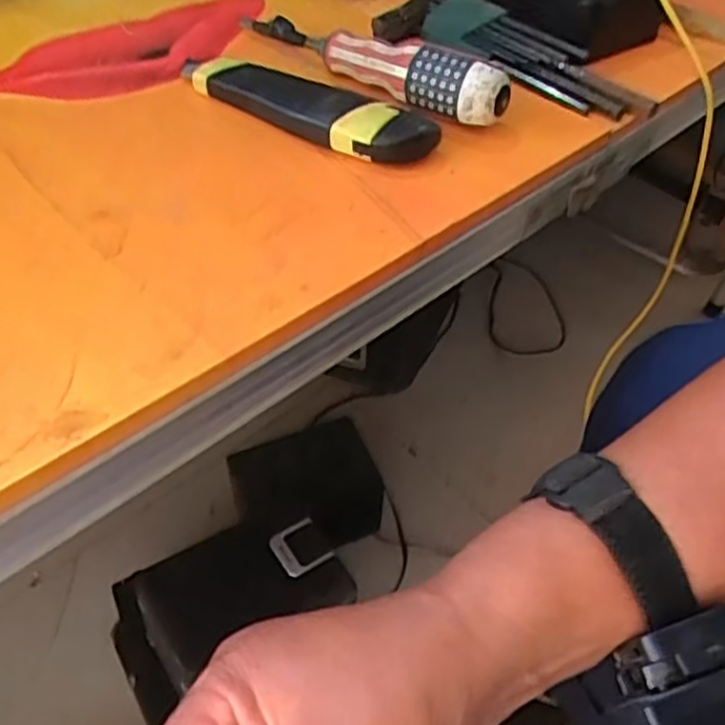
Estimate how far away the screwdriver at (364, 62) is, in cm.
42.1
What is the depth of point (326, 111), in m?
0.386
